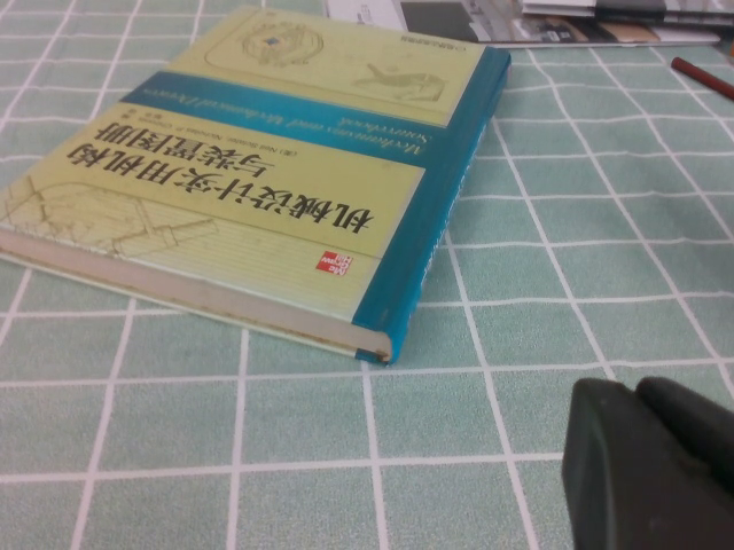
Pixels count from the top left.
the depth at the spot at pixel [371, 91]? 0.424 m.
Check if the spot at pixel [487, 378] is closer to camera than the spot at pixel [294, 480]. No.
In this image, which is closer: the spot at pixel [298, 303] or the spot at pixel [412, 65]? The spot at pixel [298, 303].
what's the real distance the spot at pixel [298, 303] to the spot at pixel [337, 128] 0.142 m.
